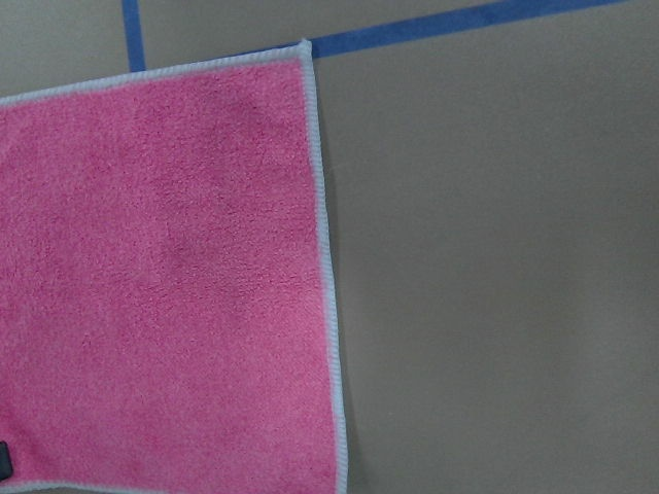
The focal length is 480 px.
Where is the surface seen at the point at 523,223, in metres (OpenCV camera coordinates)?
(0.090, -0.010, 0.220)

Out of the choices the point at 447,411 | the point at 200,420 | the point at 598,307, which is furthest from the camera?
the point at 200,420

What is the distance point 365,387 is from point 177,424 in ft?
0.364

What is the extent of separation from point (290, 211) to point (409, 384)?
106 mm

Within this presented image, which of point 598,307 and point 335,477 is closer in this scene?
point 598,307

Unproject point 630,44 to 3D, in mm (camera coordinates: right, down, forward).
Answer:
(130, -86, 203)

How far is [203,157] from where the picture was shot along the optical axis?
25.6cm

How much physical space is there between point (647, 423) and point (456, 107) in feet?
0.549

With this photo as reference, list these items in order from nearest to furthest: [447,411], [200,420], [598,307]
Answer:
[598,307] → [447,411] → [200,420]

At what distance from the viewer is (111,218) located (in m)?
0.273

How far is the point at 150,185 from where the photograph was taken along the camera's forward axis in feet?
0.869

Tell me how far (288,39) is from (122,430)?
24.0cm

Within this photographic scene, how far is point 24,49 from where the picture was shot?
28.5cm

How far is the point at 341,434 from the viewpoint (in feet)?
0.802

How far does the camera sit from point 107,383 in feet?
0.919

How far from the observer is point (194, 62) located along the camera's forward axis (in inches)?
10.09

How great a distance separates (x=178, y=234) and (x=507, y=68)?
0.186 metres

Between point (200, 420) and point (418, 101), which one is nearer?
point (418, 101)

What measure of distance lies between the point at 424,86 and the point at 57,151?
0.702ft

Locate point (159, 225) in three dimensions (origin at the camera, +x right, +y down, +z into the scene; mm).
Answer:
(-95, -11, 265)

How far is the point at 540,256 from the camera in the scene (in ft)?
0.718

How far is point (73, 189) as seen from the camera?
278 millimetres
